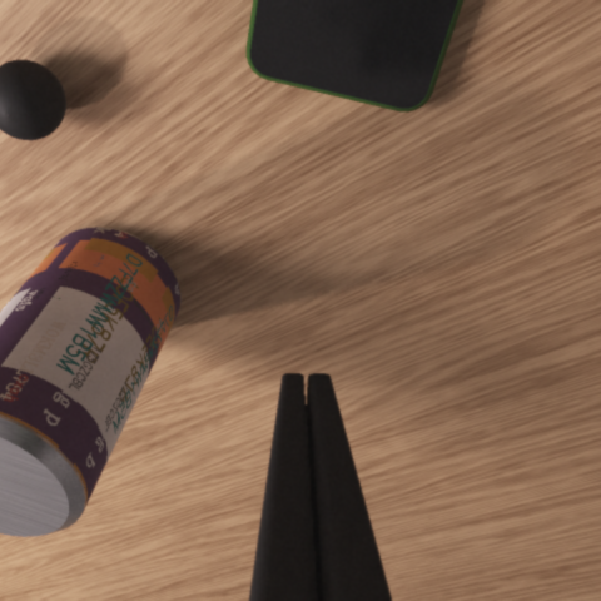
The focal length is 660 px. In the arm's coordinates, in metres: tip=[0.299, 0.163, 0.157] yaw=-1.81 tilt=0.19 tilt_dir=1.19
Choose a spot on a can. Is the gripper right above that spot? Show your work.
Can: at (46, 387)
Spot straight below the gripper: (352, 152)
Error right in the picture ≈ -0.090 m
Error up in the picture ≈ -0.050 m
Picture right, in the arm's axes = (cos(yaw), sin(yaw)) = (cos(-1.81), sin(-1.81)) = (-0.237, -0.972)
Picture up, in the arm's axes = (-sin(yaw), cos(yaw)) = (0.972, -0.237)
Move = error right × picture right + error up × picture up = -0.090 × (-0.237, -0.972) + (-0.050) × (0.972, -0.237) = (-0.027, 0.099) m
New position = tip + move = (0.299, 0.163) + (-0.027, 0.099) = (0.272, 0.262) m
Length of the move = √((-0.027)² + 0.099²) = 0.103 m
Lined up (within 0.02 m)? 0.103 ≥ 0.02, so no
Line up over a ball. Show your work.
Ball: at (25, 99)
Spot straight below the gripper: (352, 152)
Error right in the picture ≈ -0.119 m
Error up in the picture ≈ 0.020 m
Picture right, in the arm's axes = (cos(yaw), sin(yaw)) = (cos(-1.81), sin(-1.81)) = (-0.237, -0.972)
Picture up, in the arm's axes = (-sin(yaw), cos(yaw)) = (0.972, -0.237)
Move = error right × picture right + error up × picture up = -0.119 × (-0.237, -0.972) + 0.020 × (0.972, -0.237) = (0.048, 0.111) m
New position = tip + move = (0.299, 0.163) + (0.048, 0.111) = (0.347, 0.274) m
Length of the move = √(0.048² + 0.111²) = 0.121 m
Lined up before moving (within 0.02 m)? 0.121 ≥ 0.02, so no
